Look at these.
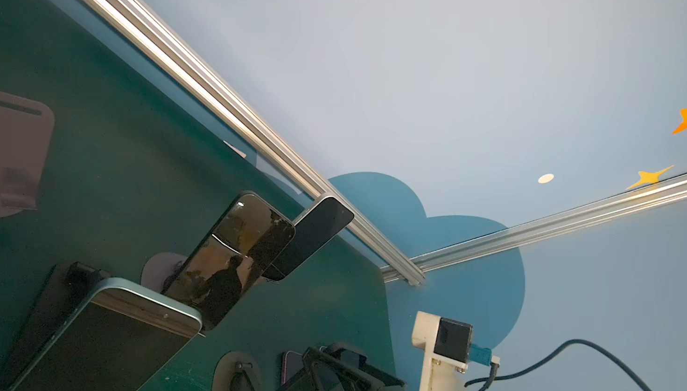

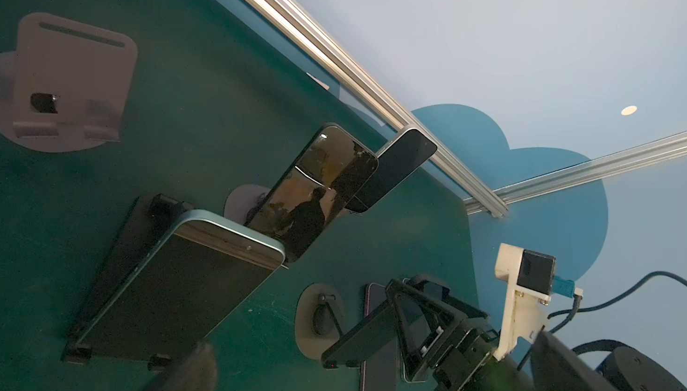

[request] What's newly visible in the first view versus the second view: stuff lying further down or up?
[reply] up
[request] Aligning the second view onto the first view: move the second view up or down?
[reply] down
